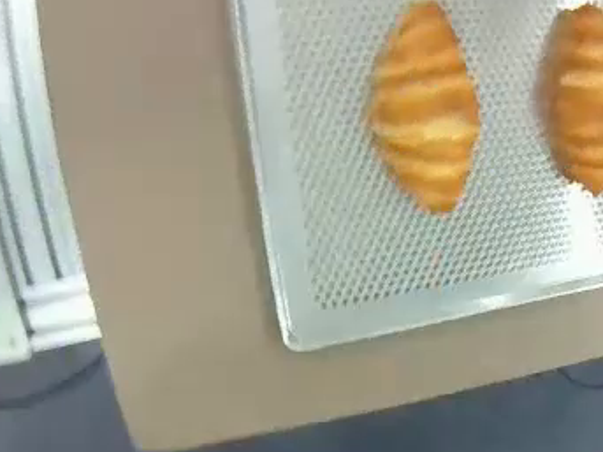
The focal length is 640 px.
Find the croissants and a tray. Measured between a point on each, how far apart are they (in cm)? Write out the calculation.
Croissants: at (424, 102), depth ≈ 39.2 cm
Tray: at (306, 125), depth ≈ 41.9 cm
Difference across the image ≈ 7.9 cm
Depth difference = 41.9 − 39.2 = 2.7 cm
Distance = √(difference across the image² + depth difference²) = √(7.9² + 2.7²) = 8.3 cm
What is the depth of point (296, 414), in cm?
49.5
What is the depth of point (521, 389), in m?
1.701
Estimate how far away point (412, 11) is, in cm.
39.5
